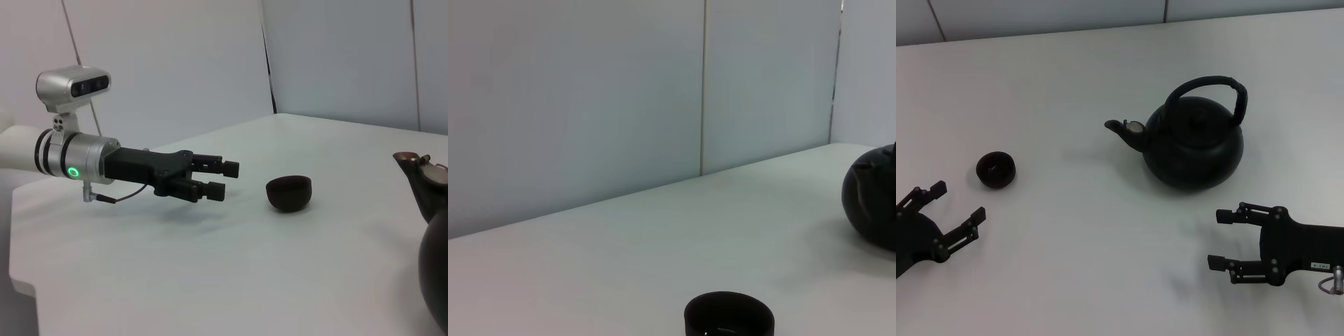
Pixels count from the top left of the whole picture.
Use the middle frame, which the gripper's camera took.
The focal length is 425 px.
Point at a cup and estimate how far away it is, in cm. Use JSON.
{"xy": [728, 317], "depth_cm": 27.3}
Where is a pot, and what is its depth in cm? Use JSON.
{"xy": [874, 203], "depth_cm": 36.1}
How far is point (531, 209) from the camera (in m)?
0.488
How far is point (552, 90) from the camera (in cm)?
47.0
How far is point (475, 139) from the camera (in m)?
0.430
